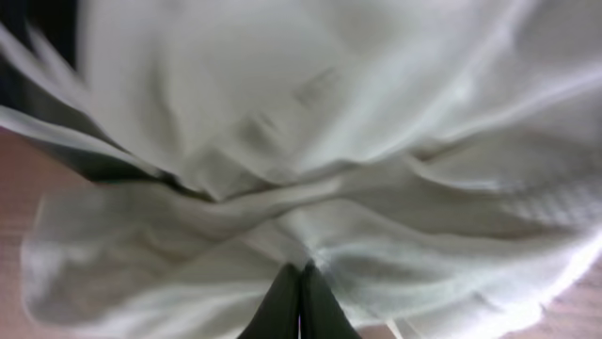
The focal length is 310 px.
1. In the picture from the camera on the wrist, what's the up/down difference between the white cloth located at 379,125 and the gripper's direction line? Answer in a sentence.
From the hand camera's perspective, the white cloth located at 379,125 is offset from the gripper centerline by 3.5 cm up.
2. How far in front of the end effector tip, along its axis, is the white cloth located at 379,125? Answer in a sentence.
The forward offset of the white cloth located at 379,125 from the gripper's fingertips along the gripper's pointing direction is 5.0 cm.
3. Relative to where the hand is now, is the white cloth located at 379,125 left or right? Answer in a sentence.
Aligning the TCP with the white cloth located at 379,125 requires a shift to the right.
